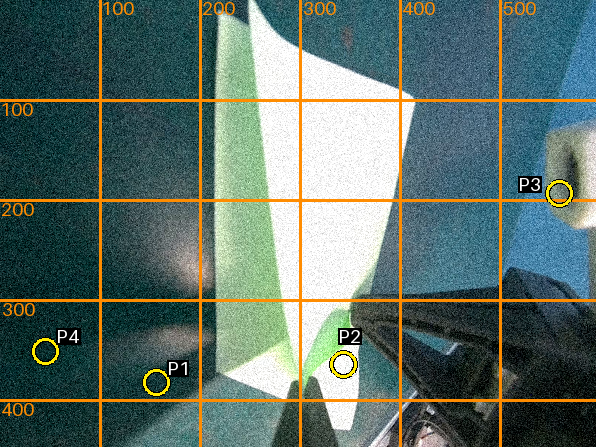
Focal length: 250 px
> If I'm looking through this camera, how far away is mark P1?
Estimated at 3.2 in.
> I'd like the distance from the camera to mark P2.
Depth: 6.0 in.
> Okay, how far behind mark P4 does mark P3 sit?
It's 1.3 in farther away.
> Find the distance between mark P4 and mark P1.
Roughly 1.3 in in a straight line.
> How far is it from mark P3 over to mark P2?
About 5.1 in.
